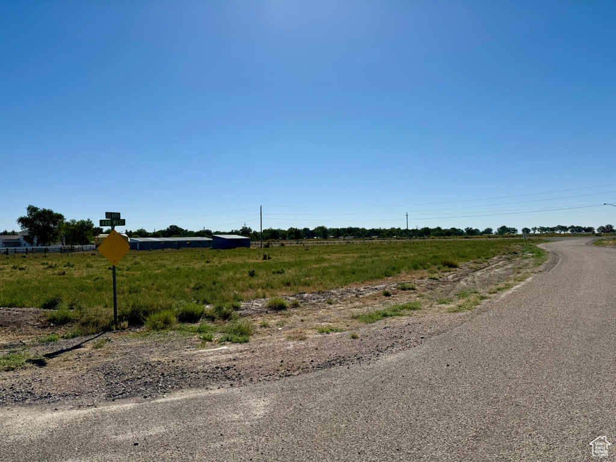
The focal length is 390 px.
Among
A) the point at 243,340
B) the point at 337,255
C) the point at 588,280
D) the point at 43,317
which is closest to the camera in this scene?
the point at 243,340

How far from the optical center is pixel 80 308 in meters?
13.5

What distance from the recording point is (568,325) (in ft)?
29.8

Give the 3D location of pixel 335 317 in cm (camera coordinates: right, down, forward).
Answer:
(89, 276, 1245)

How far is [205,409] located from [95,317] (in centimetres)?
804

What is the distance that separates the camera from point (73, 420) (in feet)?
16.0

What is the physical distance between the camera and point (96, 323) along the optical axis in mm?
11102

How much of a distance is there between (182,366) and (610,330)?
29.5ft

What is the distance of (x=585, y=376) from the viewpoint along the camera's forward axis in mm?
5762

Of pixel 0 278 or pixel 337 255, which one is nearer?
pixel 0 278

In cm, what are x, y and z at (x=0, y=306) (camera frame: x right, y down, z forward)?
(-1130, 278, 1441)

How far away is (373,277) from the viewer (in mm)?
23734

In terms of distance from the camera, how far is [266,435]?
4297 mm

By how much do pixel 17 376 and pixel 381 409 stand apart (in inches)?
247

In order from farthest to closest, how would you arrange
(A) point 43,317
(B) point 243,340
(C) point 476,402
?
1. (A) point 43,317
2. (B) point 243,340
3. (C) point 476,402

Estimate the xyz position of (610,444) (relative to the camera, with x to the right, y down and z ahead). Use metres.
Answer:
(2.99, 2.11, 3.87)

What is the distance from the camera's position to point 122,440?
4.31m

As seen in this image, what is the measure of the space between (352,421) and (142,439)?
7.73ft

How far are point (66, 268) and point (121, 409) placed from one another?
3819 cm

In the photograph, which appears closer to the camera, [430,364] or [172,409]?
[172,409]

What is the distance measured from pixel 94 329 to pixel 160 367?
488 centimetres

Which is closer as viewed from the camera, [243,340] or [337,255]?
[243,340]

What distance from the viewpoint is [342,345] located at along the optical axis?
27.0ft
